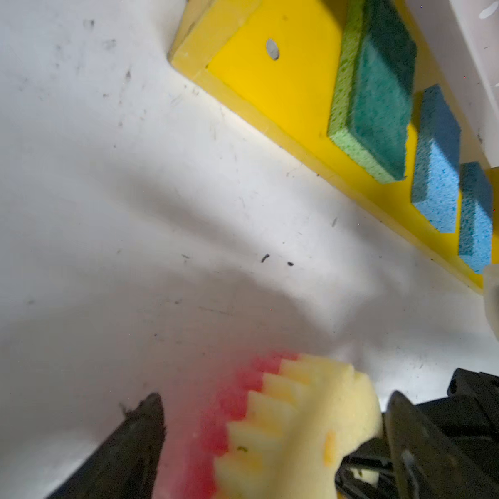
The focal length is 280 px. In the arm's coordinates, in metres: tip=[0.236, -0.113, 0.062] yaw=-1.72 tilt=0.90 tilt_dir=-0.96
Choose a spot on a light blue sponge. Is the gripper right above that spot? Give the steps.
Light blue sponge: pixel (435, 184)
Where the gripper would land: (200, 370)
Offset right in the picture ≈ 0.220 m
Offset up in the picture ≈ 0.119 m
Picture right, in the arm's axes = (cos(yaw), sin(yaw)) = (cos(-1.72), sin(-1.72)) = (-0.149, -0.989)
Picture up, in the arm's axes = (-sin(yaw), cos(yaw)) = (0.989, -0.149)
Move = offset right × picture right + offset up × picture up = 0.220 × (-0.149, -0.989) + 0.119 × (0.989, -0.149) = (0.085, -0.235) m
New position = tip + move = (0.236, -0.113) + (0.085, -0.235) = (0.321, -0.348) m
Length of the move = √(0.085² + (-0.235)²) = 0.250 m
Lined up (within 0.02 m)? 0.250 ≥ 0.02, so no
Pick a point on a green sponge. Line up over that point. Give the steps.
Green sponge: pixel (371, 106)
Where the gripper would land: (200, 370)
Offset right in the picture ≈ 0.093 m
Offset up in the picture ≈ 0.139 m
Picture right, in the arm's axes = (cos(yaw), sin(yaw)) = (cos(-1.72), sin(-1.72)) = (-0.149, -0.989)
Picture up, in the arm's axes = (-sin(yaw), cos(yaw)) = (0.989, -0.149)
Move = offset right × picture right + offset up × picture up = 0.093 × (-0.149, -0.989) + 0.139 × (0.989, -0.149) = (0.124, -0.113) m
New position = tip + move = (0.236, -0.113) + (0.124, -0.113) = (0.360, -0.226) m
Length of the move = √(0.124² + (-0.113)²) = 0.168 m
Lined up already (within 0.02 m)? 0.168 ≥ 0.02, so no
